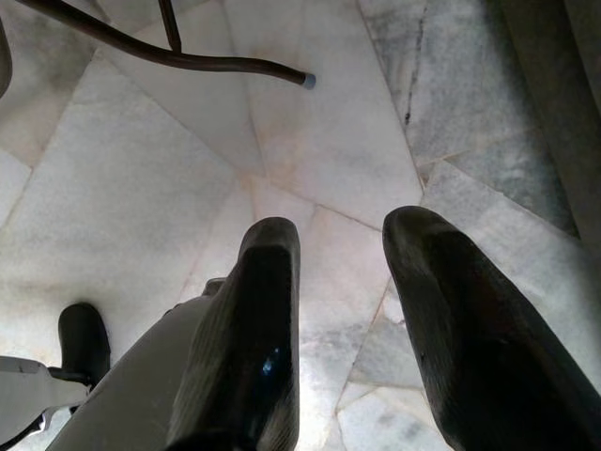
**Question:** how far the dark table leg at (x=189, y=56) from the pale tiled floor at (x=319, y=141)
**Answer:** 25.5cm

**Question:** Find the distance between the spot at (x=258, y=210) and the camera.
**Answer:** 65.8cm

**Question:** How far into the scene is the pale tiled floor at (x=319, y=141), counting from the camera?
**Answer:** 67.3cm

**Question:** How far from the camera would you say the dark table leg at (x=189, y=56) is?
**Answer:** 52.4cm

**Question:** How far does the spot at (x=239, y=122) lie from the point of view of this shot?
**Answer:** 66.8cm

**Question:** i need the depth for the spot at (x=349, y=77)
**Answer:** 68.7cm

**Question:** For this image, determine the depth of the spot at (x=227, y=139).
**Answer:** 66.4cm

**Question:** what is distance between the spot at (x=349, y=77) and the spot at (x=227, y=139)
**Answer:** 24.8cm

